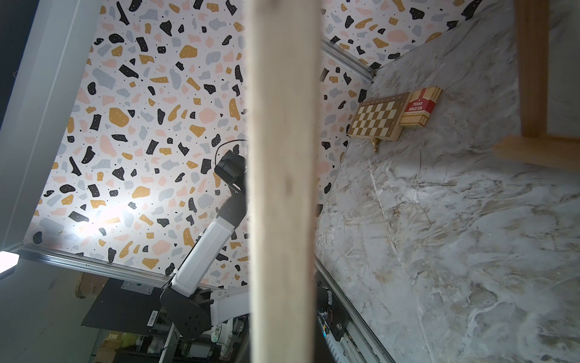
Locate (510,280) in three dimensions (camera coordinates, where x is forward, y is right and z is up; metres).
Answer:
(0.279, 0.308, -0.128)

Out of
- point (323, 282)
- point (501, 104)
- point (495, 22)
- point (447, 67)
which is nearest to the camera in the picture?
point (501, 104)

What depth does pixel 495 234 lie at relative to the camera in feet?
1.012

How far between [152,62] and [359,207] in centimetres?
82.3

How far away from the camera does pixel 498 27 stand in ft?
1.351

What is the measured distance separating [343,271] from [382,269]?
0.137 m

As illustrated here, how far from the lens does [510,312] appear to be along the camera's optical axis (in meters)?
0.269

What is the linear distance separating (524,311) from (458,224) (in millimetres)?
131

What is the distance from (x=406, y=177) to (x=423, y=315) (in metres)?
0.270

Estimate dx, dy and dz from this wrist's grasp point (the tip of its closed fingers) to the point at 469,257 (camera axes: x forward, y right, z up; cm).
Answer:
(23.4, 29.7, -6.6)

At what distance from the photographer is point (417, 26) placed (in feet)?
1.913

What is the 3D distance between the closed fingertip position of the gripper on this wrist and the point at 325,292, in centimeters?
54.3

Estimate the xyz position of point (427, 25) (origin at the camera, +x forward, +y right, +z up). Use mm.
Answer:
(568, 396, 404)

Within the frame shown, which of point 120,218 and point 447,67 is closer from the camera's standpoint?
point 447,67

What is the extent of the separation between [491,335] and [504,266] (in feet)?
0.295

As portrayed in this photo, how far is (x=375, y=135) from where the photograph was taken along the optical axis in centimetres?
61.5

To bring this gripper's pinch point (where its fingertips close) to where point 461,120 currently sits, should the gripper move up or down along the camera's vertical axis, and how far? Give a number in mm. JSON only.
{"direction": "up", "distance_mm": 166}

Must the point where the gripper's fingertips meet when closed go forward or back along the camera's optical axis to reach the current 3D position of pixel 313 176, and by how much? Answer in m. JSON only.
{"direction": "back", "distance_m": 0.034}

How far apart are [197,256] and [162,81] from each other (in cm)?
58.7

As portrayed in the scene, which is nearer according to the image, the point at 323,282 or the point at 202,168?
the point at 323,282

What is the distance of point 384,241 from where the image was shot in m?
0.493

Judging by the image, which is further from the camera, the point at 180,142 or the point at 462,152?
the point at 180,142

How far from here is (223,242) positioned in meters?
0.494

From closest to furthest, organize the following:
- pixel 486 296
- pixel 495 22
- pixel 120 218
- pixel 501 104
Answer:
pixel 486 296 → pixel 501 104 → pixel 495 22 → pixel 120 218

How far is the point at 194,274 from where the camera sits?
0.472 meters

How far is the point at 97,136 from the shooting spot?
692mm

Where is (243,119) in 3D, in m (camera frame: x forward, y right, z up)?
(0.790, -0.165, 0.221)
